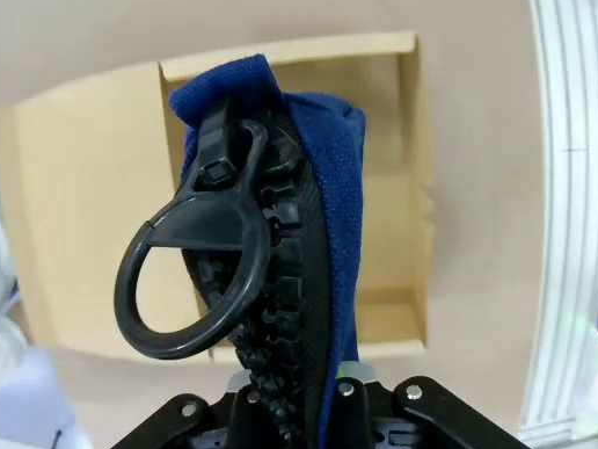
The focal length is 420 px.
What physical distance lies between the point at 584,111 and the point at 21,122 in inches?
25.18

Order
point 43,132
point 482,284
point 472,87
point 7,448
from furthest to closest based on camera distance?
point 7,448, point 482,284, point 472,87, point 43,132

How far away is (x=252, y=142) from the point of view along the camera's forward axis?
0.09 m

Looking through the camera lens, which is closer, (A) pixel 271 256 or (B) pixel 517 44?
(A) pixel 271 256

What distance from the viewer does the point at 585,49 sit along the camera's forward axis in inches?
16.79

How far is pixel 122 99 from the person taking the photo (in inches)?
11.13

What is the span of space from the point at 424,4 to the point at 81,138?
30.6 centimetres

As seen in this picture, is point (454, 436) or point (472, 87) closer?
point (454, 436)

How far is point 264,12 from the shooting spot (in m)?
0.33

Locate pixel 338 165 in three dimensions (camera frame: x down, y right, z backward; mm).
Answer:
(-14, 9, -98)

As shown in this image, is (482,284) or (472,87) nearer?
(472,87)

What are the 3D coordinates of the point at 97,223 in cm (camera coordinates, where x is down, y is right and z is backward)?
(-0.1, -16.2, -31.4)

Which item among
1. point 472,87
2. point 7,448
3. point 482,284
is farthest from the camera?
point 7,448

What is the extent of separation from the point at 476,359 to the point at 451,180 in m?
0.20

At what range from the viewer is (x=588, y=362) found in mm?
549

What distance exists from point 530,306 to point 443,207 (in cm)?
15.1

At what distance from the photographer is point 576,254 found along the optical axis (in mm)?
506

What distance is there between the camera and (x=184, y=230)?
0.09 metres

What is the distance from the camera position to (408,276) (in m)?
0.39

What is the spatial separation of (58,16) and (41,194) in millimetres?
186

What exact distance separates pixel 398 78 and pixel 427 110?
79 mm

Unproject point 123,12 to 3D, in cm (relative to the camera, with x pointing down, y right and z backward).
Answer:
(-20.0, -16.6, -33.9)

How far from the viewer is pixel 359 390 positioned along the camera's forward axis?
0.340 ft
